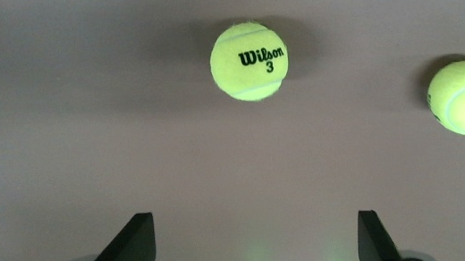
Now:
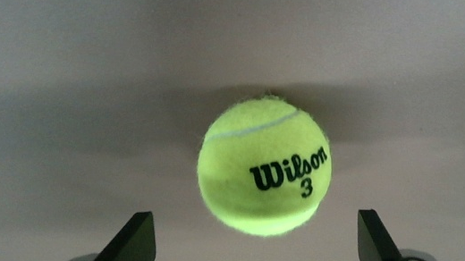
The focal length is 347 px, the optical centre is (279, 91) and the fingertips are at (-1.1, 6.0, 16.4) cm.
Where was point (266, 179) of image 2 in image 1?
[246, 59]
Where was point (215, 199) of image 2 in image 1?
[219, 74]
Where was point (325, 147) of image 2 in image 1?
[282, 49]
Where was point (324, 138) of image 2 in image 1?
[283, 45]
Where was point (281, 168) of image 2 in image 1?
[255, 54]
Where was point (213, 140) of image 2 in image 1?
[218, 43]
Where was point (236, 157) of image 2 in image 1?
[230, 49]
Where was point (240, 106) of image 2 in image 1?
[234, 26]
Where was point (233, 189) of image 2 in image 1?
[229, 65]
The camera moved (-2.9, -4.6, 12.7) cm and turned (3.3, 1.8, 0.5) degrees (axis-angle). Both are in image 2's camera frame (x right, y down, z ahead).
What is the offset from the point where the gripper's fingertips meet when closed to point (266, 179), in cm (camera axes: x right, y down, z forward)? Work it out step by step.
In image 1: (246, 59)
Lens distortion: small
With the camera's turn undone = (246, 59) rotated by (-3.3, -1.8, -0.5) degrees = (235, 79)
Parallax in y = 79 − 179 = -100 px
Pixels from centre = 79 − 91 = -12 px
Depth = (focal length × move down − pixels from centre × move ahead) ÷ parallax = (347 × (-4.6) − (-12) × 12.7) ÷ (-100) = (-1596.2 − (-152.4)) ÷ (-100) = -1443.8 ÷ (-100) = 14.4 cm
Right of the camera = (x − centre x) × depth ÷ focal length = (266 − 279) × 14.4 ÷ 347 = -0.5 cm
Down from the camera = (y − centre y) × depth ÷ focal length = (179 − 91) × 14.4 ÷ 347 = 3.7 cm
Offset = (right, down, depth) − fingertips = (-0.5, 3.7, 14.4) − (-1.1, 6.0, 16.4) = (0.6, -2.3, -2.0) cm
Between the fingers? no
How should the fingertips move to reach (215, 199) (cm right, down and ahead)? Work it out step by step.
In image 1: (219, 74)
Lens distortion: small
With the camera's turn undone = (219, 74) rotated by (-3.3, -1.8, -0.5) degrees = (208, 95)
Parallax in y = 95 − 199 = -104 px
Pixels from centre = 95 − 91 = 4 px
Depth = (focal length × move down − pixels from centre × move ahead) ÷ parallax = (347 × (-4.6) − 4 × 12.7) ÷ (-104) = (-1596.2 − 50.8) ÷ (-104) = -1647 ÷ (-104) = 15.8 cm
Right of the camera = (x − centre x) × depth ÷ focal length = (215 − 279) × 15.8 ÷ 347 = -2.9 cm
Down from the camera = (y − centre y) × depth ÷ focal length = (199 − 91) × 15.8 ÷ 347 = 4.9 cm
Offset = (right, down, depth) − fingertips = (-2.9, 4.9, 15.8) − (-1.1, 6.0, 16.4) = (-1.8, -1.1, -0.6) cm
Between the fingers? maybe
